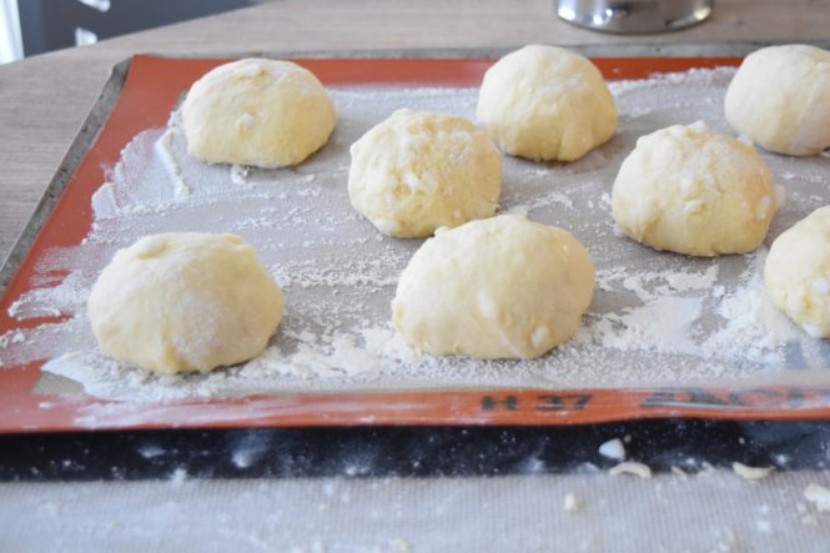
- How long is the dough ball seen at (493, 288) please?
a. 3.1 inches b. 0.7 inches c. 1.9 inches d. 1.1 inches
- a.
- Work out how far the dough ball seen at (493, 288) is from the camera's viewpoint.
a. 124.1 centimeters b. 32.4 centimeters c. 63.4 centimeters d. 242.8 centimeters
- c.
